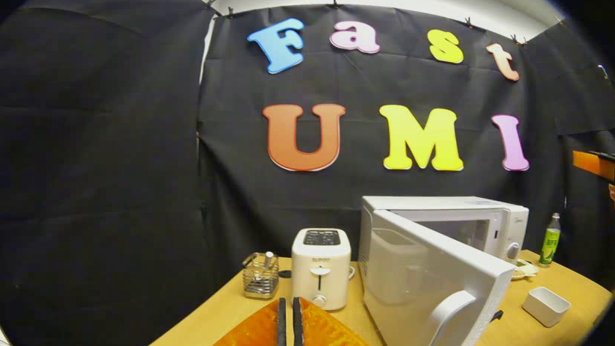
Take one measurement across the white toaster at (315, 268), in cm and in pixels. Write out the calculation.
Actual size ≈ 12.0 cm
Endpoints: (292, 269), (351, 268)
Size in the image = sqrt((351 - 292)^2 + (269 - 268)^2) = 59 px
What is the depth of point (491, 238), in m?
0.384
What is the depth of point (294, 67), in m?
0.848
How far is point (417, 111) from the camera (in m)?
0.801
